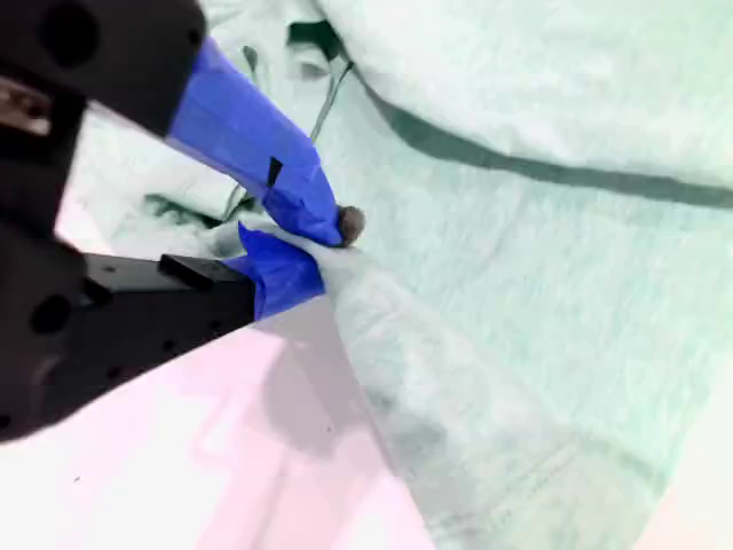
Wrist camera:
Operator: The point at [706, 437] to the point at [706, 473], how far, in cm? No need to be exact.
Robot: roughly 1 cm
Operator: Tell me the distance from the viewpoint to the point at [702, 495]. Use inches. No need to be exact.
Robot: roughly 5 in
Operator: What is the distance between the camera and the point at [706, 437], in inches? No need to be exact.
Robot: roughly 5 in
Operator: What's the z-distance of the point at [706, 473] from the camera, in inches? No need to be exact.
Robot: roughly 5 in
